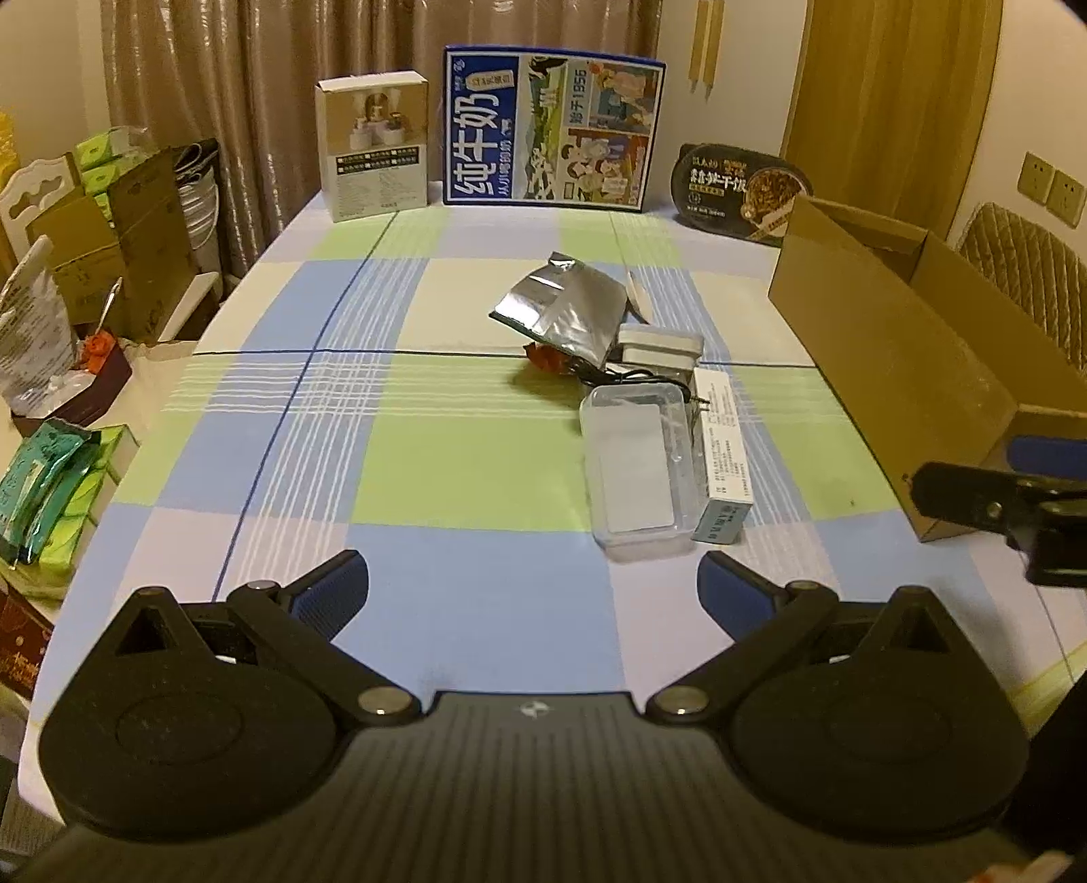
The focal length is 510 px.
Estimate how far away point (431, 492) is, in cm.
30.1
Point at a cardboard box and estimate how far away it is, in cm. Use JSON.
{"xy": [934, 363], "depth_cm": 26.8}
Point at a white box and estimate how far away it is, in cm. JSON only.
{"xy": [371, 121], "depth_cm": 51.5}
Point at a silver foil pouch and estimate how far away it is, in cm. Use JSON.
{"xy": [568, 305], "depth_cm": 35.6}
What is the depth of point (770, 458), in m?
0.340
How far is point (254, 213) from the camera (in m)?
1.361
